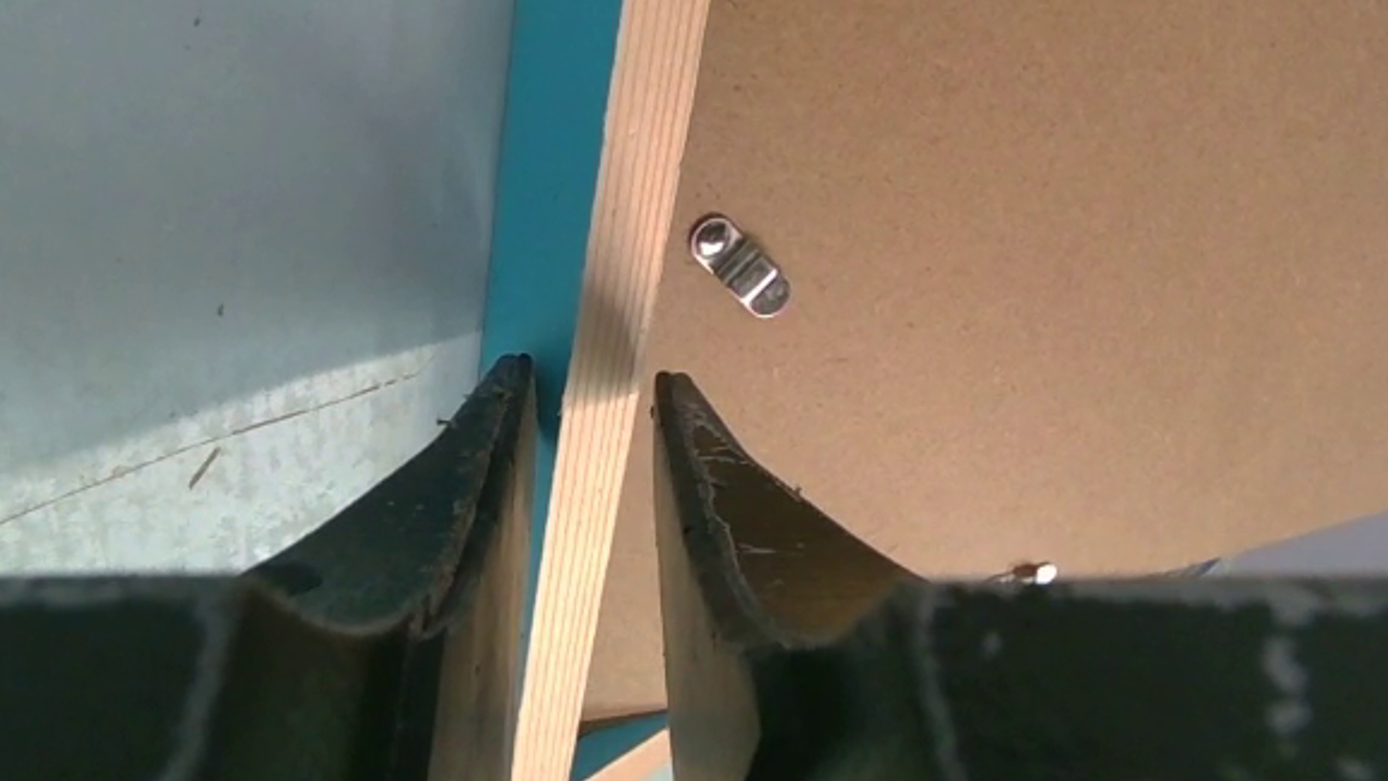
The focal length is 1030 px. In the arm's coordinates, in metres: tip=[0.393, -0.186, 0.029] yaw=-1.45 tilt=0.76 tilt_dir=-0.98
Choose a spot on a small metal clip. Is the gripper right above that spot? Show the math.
Small metal clip: pixel (731, 255)
Where the gripper would land: (600, 392)
Offset right in the image ≈ 0.034 m
Offset up in the image ≈ 0.007 m
Image right, in the arm's axes = (cos(yaw), sin(yaw)) = (cos(-1.45), sin(-1.45)) = (0.121, -0.993)
Image up, in the arm's axes = (-sin(yaw), cos(yaw)) = (0.993, 0.121)
Move = offset right × image right + offset up × image up = 0.034 × (0.121, -0.993) + 0.007 × (0.993, 0.121) = (0.011, -0.033) m
Target = tip + move = (0.393, -0.186) + (0.011, -0.033) = (0.404, -0.219) m
Distance to move = √(0.011² + (-0.033)²) = 0.035 m
Lined up (within 0.02 m)? 0.035 ≥ 0.02, so no
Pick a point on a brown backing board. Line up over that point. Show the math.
Brown backing board: pixel (1163, 99)
Where the gripper would land: (600, 392)
Offset right in the image ≈ 0.142 m
Offset up in the image ≈ 0.011 m
Image right, in the arm's axes = (cos(yaw), sin(yaw)) = (cos(-1.45), sin(-1.45)) = (0.121, -0.993)
Image up, in the arm's axes = (-sin(yaw), cos(yaw)) = (0.993, 0.121)
Move = offset right × image right + offset up × image up = 0.142 × (0.121, -0.993) + 0.011 × (0.993, 0.121) = (0.028, -0.140) m
Target = tip + move = (0.393, -0.186) + (0.028, -0.140) = (0.421, -0.326) m
Distance to move = √(0.028² + (-0.140)²) = 0.143 m
Already lined up (within 0.02 m)? 0.143 ≥ 0.02, so no
